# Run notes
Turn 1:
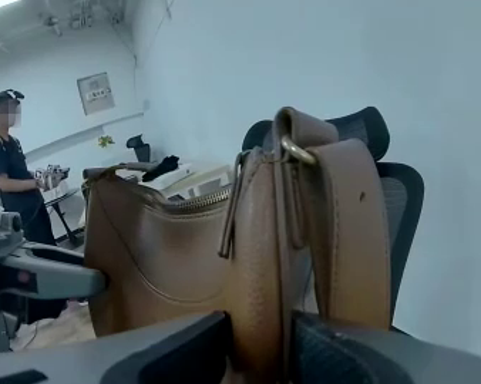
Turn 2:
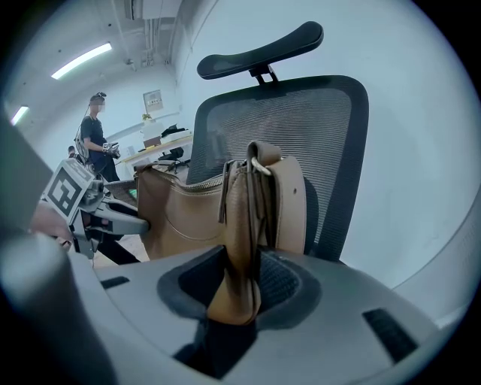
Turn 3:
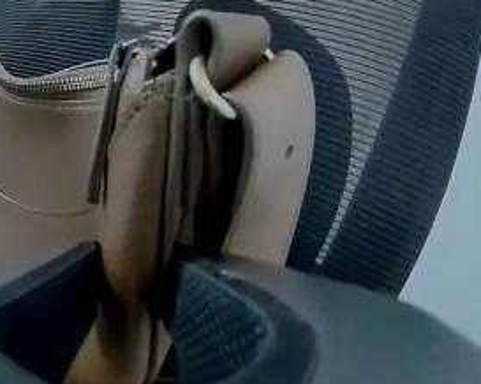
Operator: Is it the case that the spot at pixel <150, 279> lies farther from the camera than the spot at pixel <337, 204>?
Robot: Nope
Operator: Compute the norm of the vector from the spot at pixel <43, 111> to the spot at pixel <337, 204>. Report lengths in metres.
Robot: Approximately 0.17 meters
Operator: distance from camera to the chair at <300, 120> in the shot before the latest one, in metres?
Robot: Approximately 0.22 meters
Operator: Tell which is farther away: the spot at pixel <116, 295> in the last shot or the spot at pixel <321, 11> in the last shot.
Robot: The spot at pixel <321, 11> in the last shot
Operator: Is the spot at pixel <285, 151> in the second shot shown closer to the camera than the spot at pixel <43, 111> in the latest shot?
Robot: Nope
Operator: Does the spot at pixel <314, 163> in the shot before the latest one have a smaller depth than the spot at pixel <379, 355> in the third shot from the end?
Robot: Nope
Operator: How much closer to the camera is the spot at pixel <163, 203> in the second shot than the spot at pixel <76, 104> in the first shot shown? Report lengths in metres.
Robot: 2.40 meters
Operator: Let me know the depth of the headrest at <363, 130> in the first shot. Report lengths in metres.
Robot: Approximately 0.42 meters
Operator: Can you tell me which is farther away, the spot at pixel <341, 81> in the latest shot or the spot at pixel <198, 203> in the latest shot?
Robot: The spot at pixel <341, 81> in the latest shot
